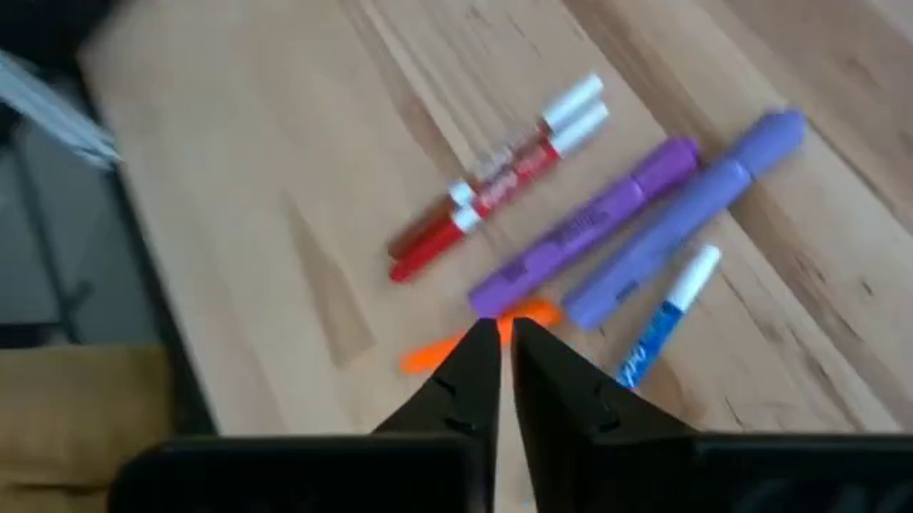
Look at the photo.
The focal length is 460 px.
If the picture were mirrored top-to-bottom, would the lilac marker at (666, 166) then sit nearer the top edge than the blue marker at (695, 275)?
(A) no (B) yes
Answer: A
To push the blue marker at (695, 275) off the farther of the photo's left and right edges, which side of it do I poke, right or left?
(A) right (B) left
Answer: A
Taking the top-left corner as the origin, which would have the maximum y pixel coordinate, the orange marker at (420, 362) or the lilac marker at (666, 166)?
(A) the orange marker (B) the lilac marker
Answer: A
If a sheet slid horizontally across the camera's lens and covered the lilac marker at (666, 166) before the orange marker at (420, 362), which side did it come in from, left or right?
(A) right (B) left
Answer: A
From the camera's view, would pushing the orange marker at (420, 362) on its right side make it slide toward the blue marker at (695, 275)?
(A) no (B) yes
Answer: A
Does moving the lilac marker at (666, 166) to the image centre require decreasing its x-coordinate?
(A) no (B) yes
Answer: B
